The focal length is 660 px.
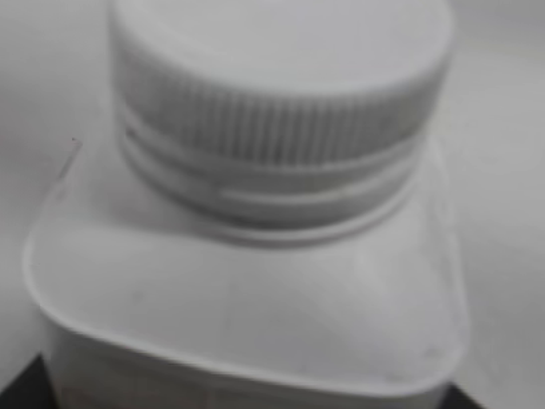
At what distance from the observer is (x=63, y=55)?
0.797 ft

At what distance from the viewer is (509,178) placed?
238 mm

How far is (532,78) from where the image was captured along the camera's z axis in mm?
284

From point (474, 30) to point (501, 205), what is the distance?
10.9cm

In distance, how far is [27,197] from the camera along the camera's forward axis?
0.20m

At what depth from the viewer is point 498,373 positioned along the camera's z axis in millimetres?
183

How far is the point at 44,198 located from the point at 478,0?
0.23 m

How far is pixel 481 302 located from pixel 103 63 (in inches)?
6.12

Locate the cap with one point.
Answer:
[281, 59]

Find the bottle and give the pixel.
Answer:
[245, 346]

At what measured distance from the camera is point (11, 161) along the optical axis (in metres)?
0.20

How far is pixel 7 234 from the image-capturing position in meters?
0.18

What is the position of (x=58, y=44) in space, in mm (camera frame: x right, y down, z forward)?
(-83, -62, 247)

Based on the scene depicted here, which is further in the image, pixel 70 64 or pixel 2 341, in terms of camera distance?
pixel 70 64

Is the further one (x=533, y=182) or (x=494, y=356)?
(x=533, y=182)

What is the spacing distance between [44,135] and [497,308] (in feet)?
0.49

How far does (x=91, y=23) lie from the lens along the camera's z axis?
0.26m

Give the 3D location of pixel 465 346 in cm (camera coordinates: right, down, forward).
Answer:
(5.0, 3.7, 17.8)

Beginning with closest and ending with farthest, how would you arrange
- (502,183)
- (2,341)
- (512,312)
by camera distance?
(2,341) < (512,312) < (502,183)
